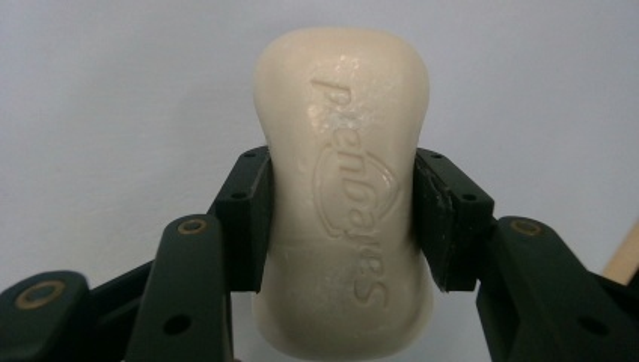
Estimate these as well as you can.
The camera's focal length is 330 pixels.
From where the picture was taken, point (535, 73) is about 14.8 cm away.
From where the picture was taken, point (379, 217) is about 8.1 cm away.
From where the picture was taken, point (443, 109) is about 14.1 cm away.
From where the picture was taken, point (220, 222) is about 7.3 cm away.
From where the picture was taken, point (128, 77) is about 12.6 cm away.
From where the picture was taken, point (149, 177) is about 12.5 cm away.
